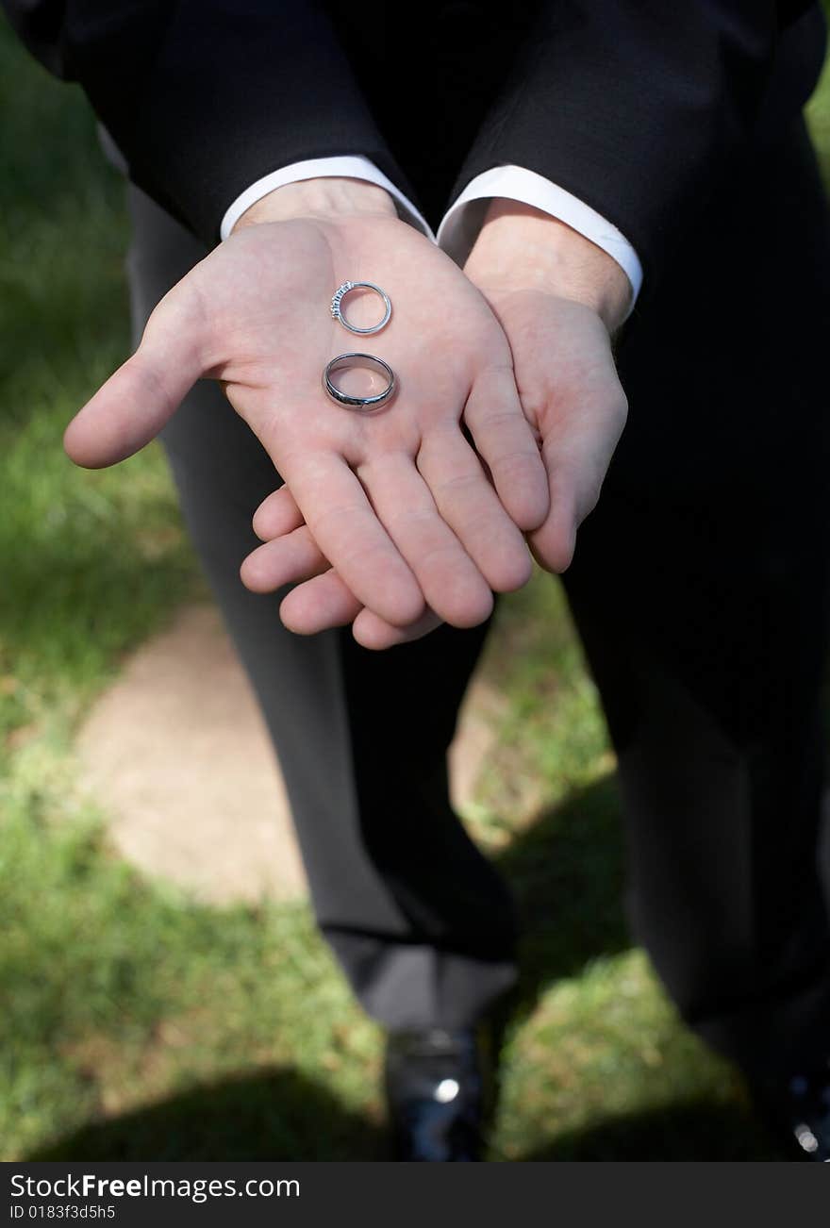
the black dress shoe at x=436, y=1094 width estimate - 0.12 m
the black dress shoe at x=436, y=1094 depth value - 1.71 m
